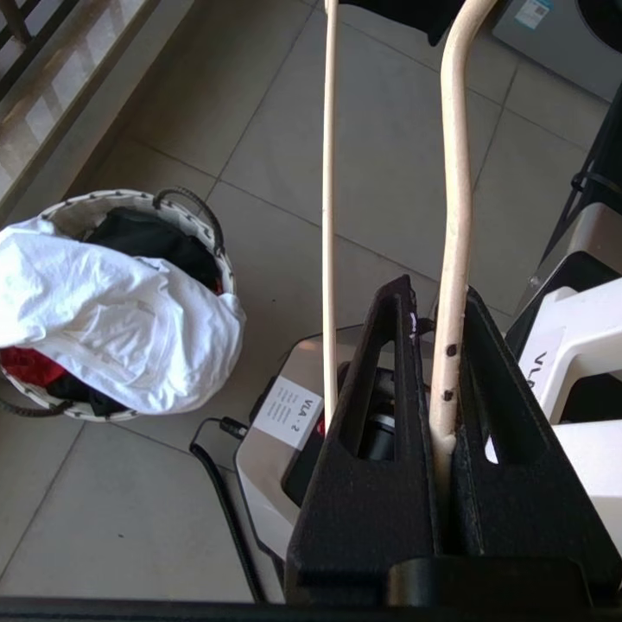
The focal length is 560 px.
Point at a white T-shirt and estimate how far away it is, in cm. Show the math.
Position in the image: (90, 315)
Endpoints: (66, 369), (112, 250)
Size in pixels = sqrt((112 - 66)^2 + (369 - 250)^2) = 128 px
Actual size ≈ 19.1 cm
Distance = focal length * actual size / size in pixels = 560 * 19.1 / 128 = 83.6 cm
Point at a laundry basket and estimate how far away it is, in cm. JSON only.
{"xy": [201, 225], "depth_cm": 91.9}
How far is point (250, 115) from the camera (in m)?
1.383
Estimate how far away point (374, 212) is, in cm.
142.5
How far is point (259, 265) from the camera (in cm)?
130.6
